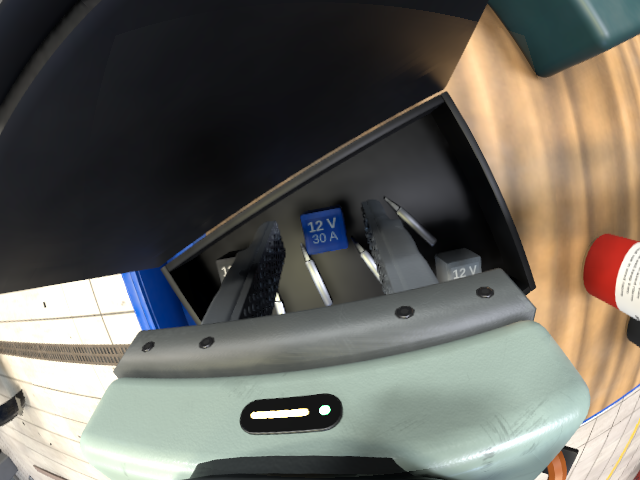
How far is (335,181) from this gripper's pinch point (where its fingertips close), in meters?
0.05

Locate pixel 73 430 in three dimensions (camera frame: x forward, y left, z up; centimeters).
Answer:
(162.5, 213.9, -165.3)

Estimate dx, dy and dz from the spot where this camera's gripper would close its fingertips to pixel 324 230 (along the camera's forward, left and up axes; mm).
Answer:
(12, -2, -1)

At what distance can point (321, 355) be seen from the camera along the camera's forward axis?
0.06 metres

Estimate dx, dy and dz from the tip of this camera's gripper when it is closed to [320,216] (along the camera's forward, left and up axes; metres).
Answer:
(0.011, 0.001, 0.008)

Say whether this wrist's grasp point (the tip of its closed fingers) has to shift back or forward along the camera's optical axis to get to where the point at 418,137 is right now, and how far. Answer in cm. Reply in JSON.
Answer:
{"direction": "forward", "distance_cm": 2.6}

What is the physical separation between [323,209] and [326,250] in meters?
0.03

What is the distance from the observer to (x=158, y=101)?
0.06 meters

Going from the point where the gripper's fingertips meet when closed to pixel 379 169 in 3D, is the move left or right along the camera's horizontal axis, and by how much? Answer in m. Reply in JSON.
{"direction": "right", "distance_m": 0.043}

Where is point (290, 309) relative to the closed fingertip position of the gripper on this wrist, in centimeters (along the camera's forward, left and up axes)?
(5.7, 2.5, -6.4)

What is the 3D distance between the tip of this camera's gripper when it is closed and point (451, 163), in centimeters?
11.6

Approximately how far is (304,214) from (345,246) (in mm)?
34

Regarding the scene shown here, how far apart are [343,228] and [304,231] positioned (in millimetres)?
26

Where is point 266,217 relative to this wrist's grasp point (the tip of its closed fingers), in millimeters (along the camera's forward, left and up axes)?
(44, 42, 10)

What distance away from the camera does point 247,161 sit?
0.415ft

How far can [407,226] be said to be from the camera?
22.4 centimetres

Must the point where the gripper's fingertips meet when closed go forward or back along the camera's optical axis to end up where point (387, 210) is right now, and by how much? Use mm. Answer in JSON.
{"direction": "forward", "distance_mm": 37}

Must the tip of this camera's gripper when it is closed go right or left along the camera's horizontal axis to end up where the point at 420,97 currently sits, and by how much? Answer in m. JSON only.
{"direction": "right", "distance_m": 0.059}

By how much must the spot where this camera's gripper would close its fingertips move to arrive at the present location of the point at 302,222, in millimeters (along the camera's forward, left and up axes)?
(13, 13, 4)

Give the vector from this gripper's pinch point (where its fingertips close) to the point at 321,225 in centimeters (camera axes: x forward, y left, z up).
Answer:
(1.2, 0.0, 0.2)
